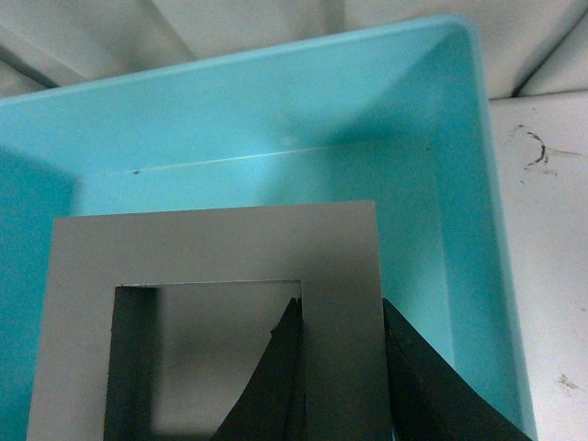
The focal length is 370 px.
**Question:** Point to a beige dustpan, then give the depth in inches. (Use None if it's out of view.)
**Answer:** None

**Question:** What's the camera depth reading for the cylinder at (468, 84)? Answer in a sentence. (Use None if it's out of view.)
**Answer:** None

**Question:** Can you measure the spot at (217, 102) to the lifted block at (212, 243)? Answer in a sentence. (Use None if it's out of view.)
**Answer:** It's about 5.8 inches.

